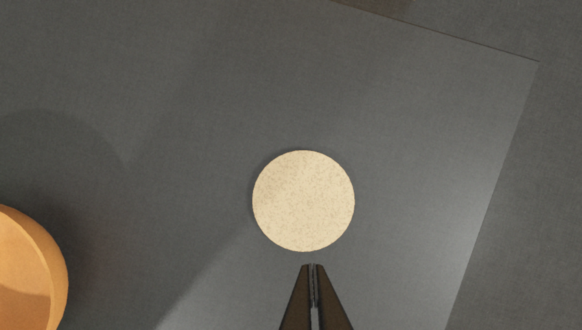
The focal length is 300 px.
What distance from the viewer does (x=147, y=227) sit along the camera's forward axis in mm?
272

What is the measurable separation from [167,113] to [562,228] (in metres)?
1.071

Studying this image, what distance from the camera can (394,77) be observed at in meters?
0.255

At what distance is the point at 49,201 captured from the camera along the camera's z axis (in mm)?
273

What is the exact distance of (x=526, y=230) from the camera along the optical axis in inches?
33.63

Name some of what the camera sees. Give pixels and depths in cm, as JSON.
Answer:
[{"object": "coaster", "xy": [303, 201], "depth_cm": 26.1}]

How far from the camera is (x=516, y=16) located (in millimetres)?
818

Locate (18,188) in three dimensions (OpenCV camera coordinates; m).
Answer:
(-0.246, 0.021, 0.274)

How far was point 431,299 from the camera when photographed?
0.266 meters

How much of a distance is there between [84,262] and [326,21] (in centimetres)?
30.2

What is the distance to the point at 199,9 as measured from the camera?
25.8 cm

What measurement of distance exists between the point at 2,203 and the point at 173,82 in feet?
0.632

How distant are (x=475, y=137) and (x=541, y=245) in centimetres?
85.2

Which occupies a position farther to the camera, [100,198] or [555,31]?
[555,31]

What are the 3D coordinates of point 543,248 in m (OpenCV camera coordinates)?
(0.714, 0.235, 0.856)

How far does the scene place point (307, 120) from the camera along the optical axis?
0.260m

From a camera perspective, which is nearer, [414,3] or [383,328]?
[383,328]
